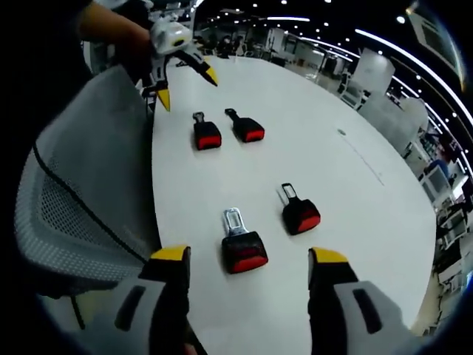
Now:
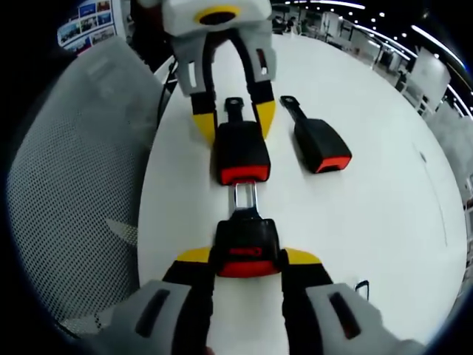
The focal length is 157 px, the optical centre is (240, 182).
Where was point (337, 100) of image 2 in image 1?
[263, 107]
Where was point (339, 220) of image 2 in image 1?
[263, 161]
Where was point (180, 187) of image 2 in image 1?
[175, 154]
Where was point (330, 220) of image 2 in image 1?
[257, 160]
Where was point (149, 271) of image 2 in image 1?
[162, 196]
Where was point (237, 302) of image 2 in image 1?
[216, 199]
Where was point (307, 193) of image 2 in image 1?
[242, 150]
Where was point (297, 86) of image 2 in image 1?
[236, 101]
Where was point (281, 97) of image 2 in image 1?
[225, 110]
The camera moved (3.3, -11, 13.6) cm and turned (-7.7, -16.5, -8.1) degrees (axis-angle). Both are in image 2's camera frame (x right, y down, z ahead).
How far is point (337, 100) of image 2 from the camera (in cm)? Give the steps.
Same point in image 1: (263, 107)
Lens distortion: too large to triangulate
Depth ~ 25.3 cm
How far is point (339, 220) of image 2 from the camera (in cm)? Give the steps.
Same point in image 1: (263, 161)
Lens distortion: too large to triangulate
Depth ~ 13.9 cm
